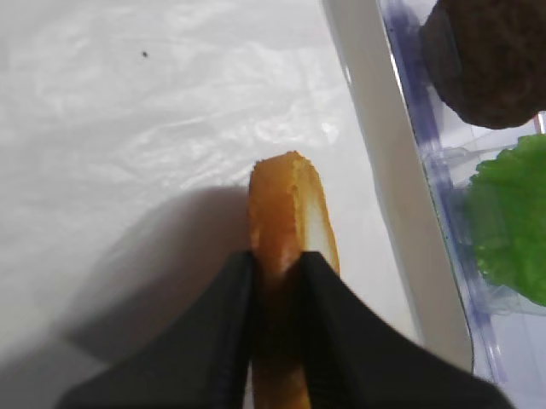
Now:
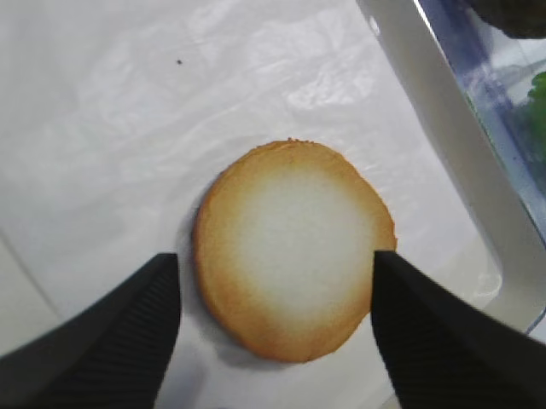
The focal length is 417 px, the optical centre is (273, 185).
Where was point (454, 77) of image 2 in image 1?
[414, 145]
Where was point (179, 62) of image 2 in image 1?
[144, 54]
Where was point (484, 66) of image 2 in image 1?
[433, 143]
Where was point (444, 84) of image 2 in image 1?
[404, 150]
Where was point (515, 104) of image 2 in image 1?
[455, 185]
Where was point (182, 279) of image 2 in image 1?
[90, 311]
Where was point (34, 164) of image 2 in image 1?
out of view
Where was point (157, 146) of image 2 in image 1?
[97, 143]
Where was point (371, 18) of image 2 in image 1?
[346, 68]
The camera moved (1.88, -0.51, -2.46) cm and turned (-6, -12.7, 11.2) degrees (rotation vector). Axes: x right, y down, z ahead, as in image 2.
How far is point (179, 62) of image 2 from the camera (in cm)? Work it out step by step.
Same point in image 1: (144, 54)
Lens distortion: small
Without the rotation = (144, 54) rotated by (6, 12.7, -11.2) degrees = (211, 31)
Parallax in x = 211 - 179 = 32 px
Pixels from centre = 211 - 273 = -62 px
Depth = (focal length × move right - pixels from centre × move ahead) / parallax = (417 × 1.88 - (-62) × (-2.46)) / 32 = (783.96 - 152.52) / 32 = 631.44 / 32 = 19.7 cm
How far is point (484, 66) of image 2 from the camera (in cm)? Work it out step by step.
Same point in image 1: (433, 143)
Lens distortion: small
Without the rotation = (433, 143) rotated by (6, 12.7, -11.2) degrees = (537, 46)
Parallax in x = 537 - 484 = 53 px
Pixels from centre = 537 - 273 = 264 px
Depth = (focal length × move right - pixels from centre × move ahead) / parallax = (417 × 1.88 - 264 × (-2.46)) / 53 = (783.96 - (-649.44)) / 53 = 1433.4 / 53 = 27.0 cm
